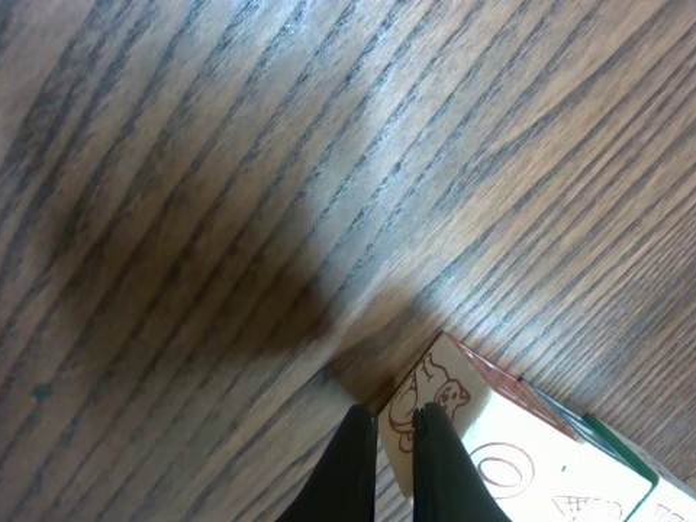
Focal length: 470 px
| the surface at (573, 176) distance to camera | 11.5 cm. |
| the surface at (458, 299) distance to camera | 12.0 cm. |
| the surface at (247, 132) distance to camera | 9.9 cm. |
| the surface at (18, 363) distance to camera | 10.5 cm. |
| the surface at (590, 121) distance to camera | 11.2 cm. |
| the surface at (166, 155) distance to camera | 9.8 cm. |
